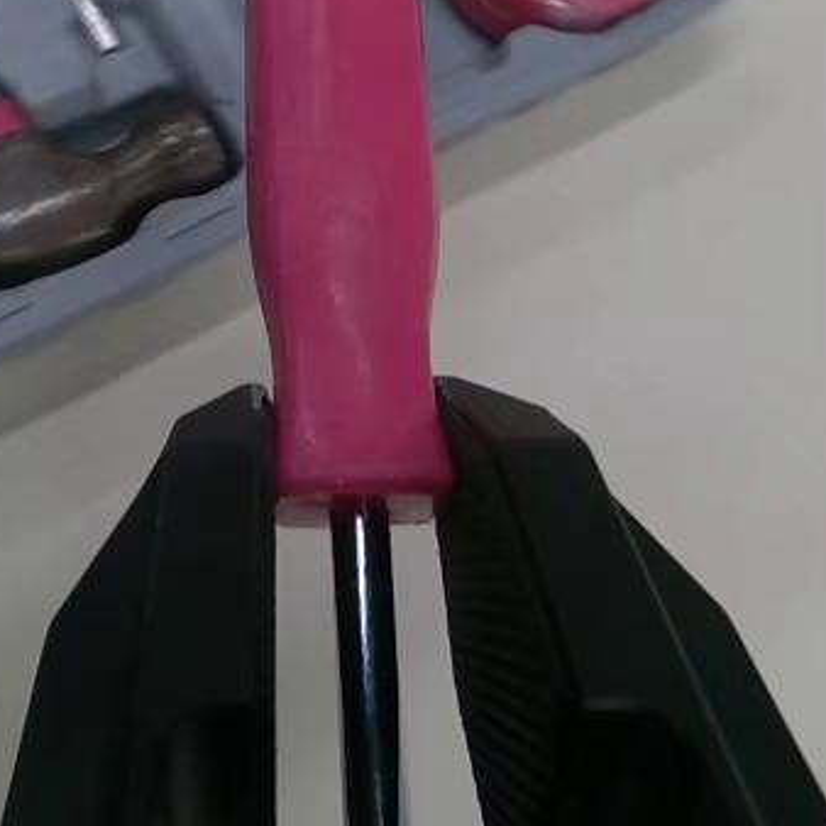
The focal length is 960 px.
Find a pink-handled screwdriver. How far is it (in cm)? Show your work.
Location: (338, 221)
Edge pixels: (274, 364), (428, 356)
Apparent size = √((428 - 274)² + (364 - 356)²) = 154 px
Physical size ≈ 1.5 cm
Distance from the camera = focal length · physical size / apparent size = 960 · 1.5 / 154 = 9.4 cm
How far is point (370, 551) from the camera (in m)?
0.089
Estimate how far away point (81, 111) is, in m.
0.183
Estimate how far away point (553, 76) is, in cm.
20.1
